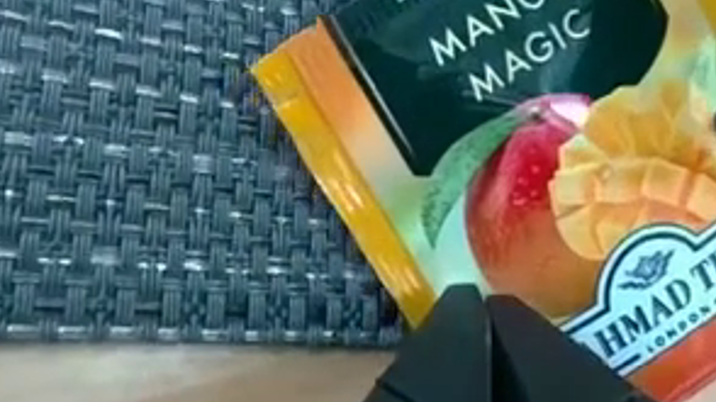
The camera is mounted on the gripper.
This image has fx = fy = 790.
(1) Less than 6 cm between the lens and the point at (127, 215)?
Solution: no
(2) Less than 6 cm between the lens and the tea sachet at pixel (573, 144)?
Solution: no
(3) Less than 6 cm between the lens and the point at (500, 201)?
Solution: no
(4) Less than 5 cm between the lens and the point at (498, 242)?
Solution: no
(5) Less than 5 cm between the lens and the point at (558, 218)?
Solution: no
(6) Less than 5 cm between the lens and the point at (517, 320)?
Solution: no
